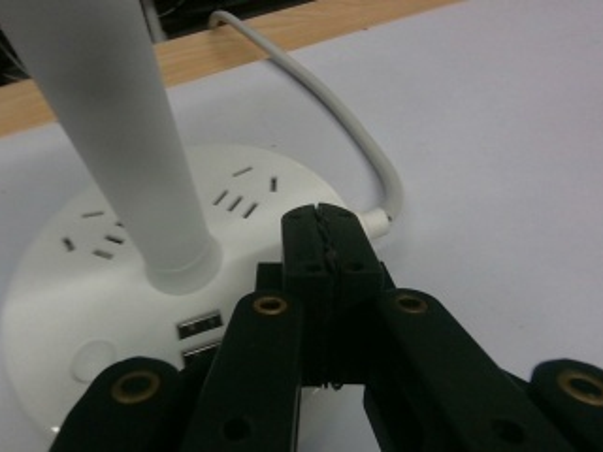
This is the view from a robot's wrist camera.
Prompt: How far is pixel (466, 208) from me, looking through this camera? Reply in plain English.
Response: Pixel (466, 208) sits 17.7 centimeters from the camera.

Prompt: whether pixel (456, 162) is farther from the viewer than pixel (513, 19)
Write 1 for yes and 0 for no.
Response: 0

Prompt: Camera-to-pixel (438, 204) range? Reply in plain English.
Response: The camera sees pixel (438, 204) at a depth of 17.9 centimeters.

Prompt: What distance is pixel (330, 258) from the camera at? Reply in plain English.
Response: The z-distance from the camera to pixel (330, 258) is 8.4 centimeters.

